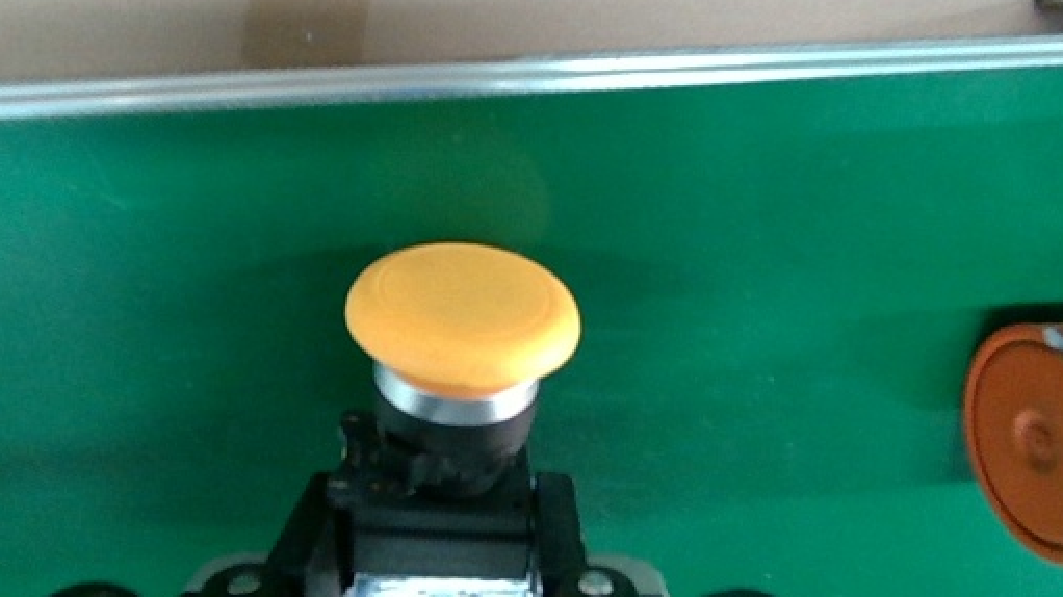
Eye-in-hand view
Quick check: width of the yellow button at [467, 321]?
4 cm
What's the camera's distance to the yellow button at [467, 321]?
13 cm
